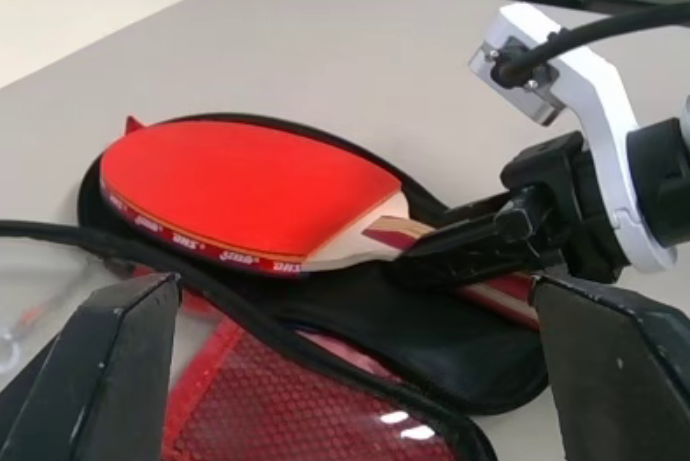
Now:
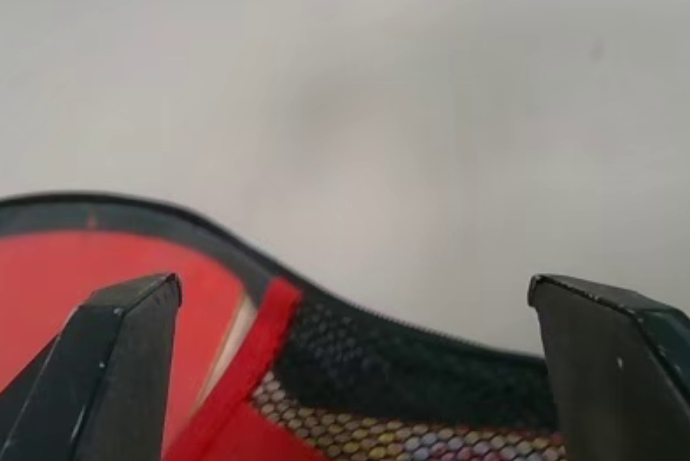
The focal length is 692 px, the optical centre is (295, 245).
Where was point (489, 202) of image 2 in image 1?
hidden
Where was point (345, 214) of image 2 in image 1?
[458, 166]
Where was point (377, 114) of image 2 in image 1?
[496, 122]
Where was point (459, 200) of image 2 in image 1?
hidden
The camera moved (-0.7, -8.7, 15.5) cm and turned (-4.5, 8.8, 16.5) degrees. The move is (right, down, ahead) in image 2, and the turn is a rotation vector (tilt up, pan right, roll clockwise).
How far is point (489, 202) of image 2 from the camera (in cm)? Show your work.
Match in image 1: hidden, so can't triangulate
Estimated depth ≈ 26.6 cm
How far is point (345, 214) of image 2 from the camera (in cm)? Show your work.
Match in image 1: (458, 166)
Lens distortion: small
With the camera's turn undone = (458, 166) rotated by (4.5, -8.8, -16.5) degrees = (315, 85)
Parallax in y = 85 - 214 = -129 px
Pixels from centre = 85 - 245 = -160 px
Depth = (focal length * move down - pixels from centre * move ahead) / parallax = (692 * (-8.7) - (-160) * 15.5) / (-129) = (-6020.4 - (-2480)) / (-129) = -3540.4 / (-129) = 27.4 cm
